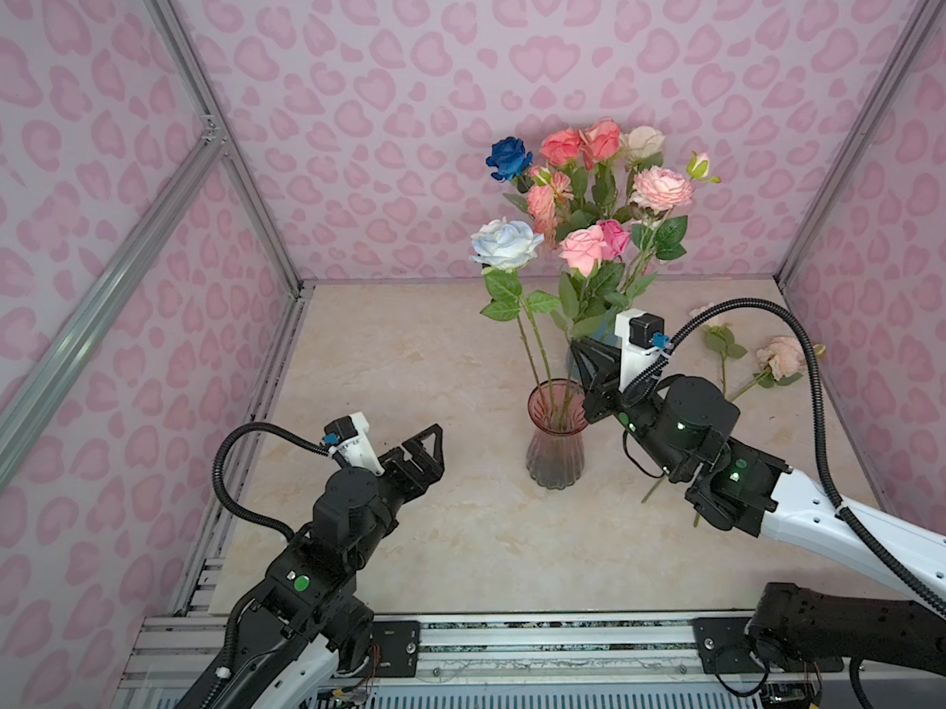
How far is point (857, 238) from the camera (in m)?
1.021
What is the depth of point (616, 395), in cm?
60.3
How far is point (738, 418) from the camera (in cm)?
50.9
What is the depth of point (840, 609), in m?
0.589
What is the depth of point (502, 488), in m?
0.910
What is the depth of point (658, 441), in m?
0.566
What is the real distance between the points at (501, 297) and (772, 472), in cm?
36.8
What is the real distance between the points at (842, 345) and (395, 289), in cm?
99.0
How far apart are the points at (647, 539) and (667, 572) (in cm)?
5.6
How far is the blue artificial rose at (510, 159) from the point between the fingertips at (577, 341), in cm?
31.3
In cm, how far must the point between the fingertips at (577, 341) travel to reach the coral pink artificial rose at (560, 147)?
33.3
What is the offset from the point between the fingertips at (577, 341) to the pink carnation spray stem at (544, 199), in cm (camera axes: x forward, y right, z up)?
8.3, -3.9, 20.9
